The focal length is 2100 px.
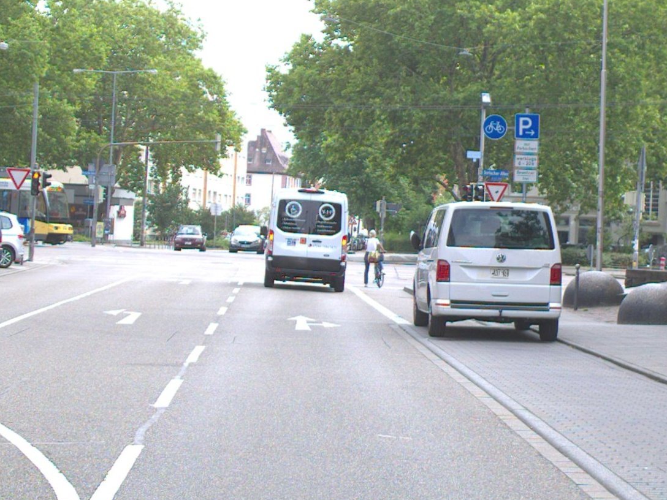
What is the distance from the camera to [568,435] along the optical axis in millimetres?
15427

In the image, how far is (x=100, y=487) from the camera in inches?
462

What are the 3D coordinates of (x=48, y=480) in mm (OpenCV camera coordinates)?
(-1642, 1320, 12085)

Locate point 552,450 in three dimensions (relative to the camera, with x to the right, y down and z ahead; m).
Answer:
(1.51, 1.37, 14.49)

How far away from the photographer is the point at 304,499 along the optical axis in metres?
11.5

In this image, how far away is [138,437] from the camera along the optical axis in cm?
1455

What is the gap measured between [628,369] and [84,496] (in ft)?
43.2

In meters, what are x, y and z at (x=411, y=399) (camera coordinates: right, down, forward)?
(0.68, 1.31, 18.50)

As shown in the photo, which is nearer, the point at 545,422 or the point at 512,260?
the point at 545,422

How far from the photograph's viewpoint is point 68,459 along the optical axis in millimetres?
13067

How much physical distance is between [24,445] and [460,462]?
2857mm

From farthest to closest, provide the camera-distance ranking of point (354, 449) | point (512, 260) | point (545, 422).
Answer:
point (512, 260), point (545, 422), point (354, 449)

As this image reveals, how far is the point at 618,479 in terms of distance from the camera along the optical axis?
42.2 feet

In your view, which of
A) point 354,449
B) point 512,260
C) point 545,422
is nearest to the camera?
point 354,449

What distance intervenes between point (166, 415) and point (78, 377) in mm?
3995

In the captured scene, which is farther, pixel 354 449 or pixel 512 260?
pixel 512 260

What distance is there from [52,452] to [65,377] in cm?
645

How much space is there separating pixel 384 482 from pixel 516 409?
17.9 feet

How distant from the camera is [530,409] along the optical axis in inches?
695

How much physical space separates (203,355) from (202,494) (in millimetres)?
11974

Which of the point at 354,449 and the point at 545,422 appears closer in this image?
the point at 354,449

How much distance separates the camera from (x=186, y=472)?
12632mm

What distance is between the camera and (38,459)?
13017 millimetres
